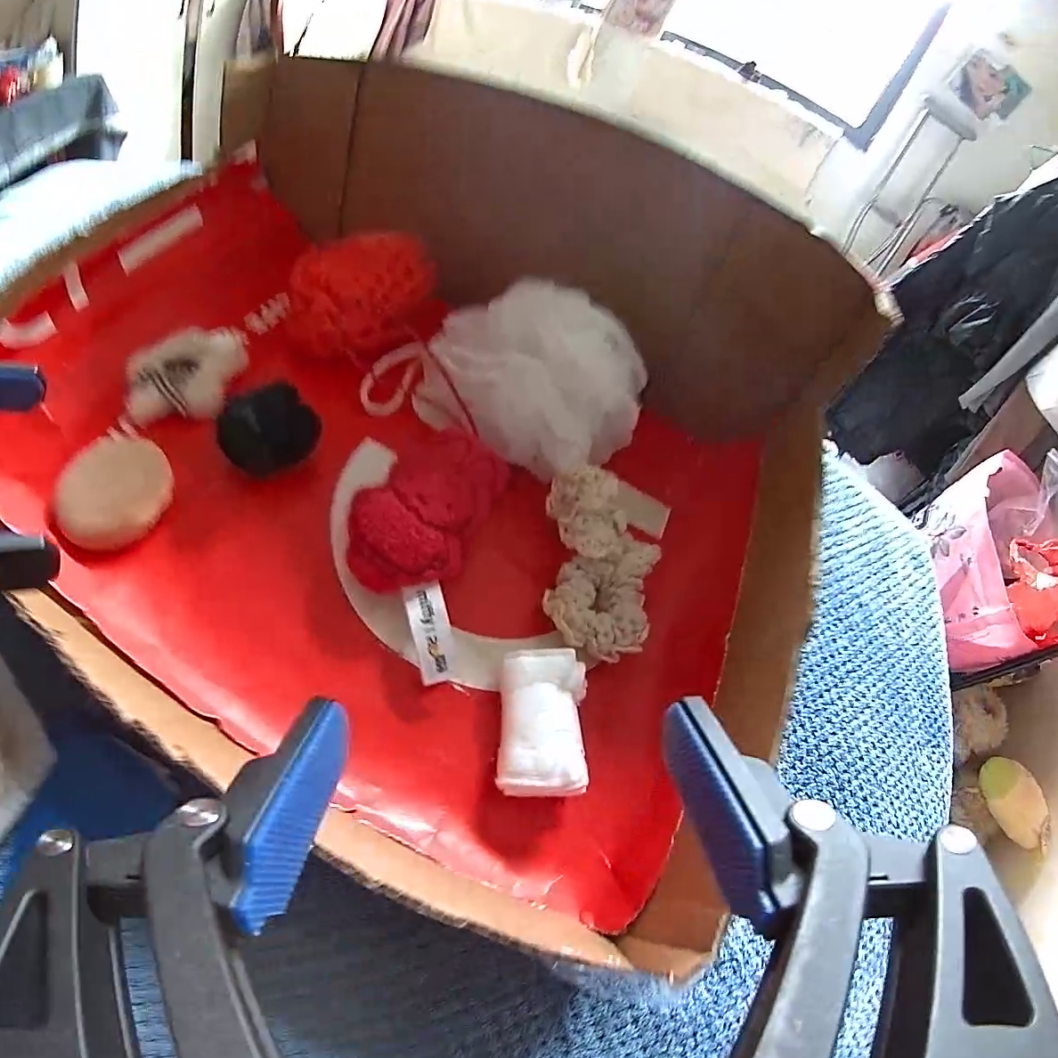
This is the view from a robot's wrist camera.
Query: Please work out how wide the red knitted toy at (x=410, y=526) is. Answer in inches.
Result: 1.5
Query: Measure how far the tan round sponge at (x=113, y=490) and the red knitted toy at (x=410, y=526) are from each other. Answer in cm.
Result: 12.5
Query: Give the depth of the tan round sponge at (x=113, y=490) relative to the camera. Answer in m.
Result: 0.176
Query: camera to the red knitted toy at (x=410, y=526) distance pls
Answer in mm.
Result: 183
